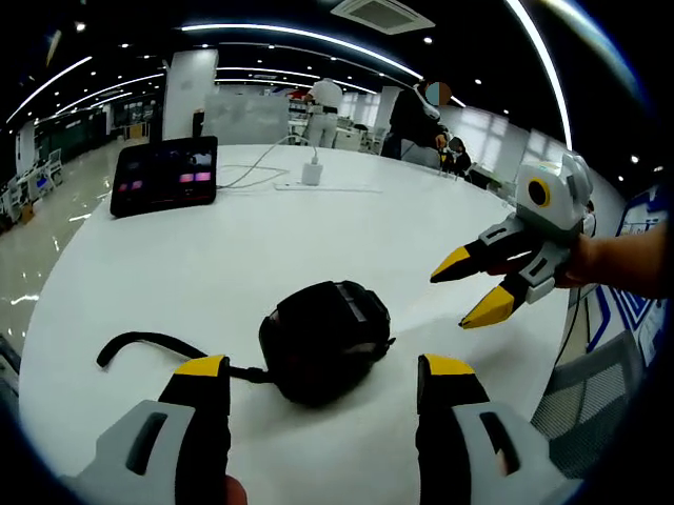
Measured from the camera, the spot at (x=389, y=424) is 13.4 cm away.
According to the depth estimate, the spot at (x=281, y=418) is 12.8 cm from the camera.
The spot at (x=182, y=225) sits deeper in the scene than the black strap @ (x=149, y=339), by 15.7 cm.
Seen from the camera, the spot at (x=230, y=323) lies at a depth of 18.6 cm.
